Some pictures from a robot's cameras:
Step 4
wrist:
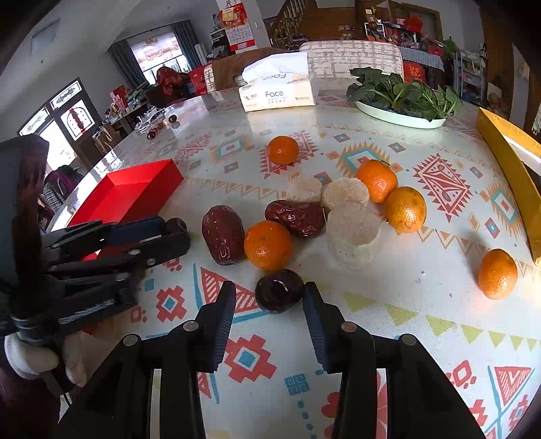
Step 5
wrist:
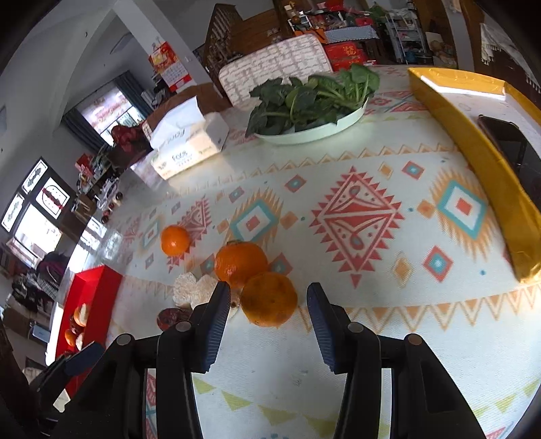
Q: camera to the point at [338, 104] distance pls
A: 7.1 in
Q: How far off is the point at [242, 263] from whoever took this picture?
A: 5.1 in
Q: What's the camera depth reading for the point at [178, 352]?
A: 2.4 in
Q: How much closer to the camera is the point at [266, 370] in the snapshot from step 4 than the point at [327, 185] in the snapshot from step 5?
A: 2.8 in
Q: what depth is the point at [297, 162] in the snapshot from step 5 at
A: 8.4 in
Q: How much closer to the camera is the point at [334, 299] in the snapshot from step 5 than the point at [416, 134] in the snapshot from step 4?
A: 3.3 in
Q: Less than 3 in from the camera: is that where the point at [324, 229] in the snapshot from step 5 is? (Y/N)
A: N
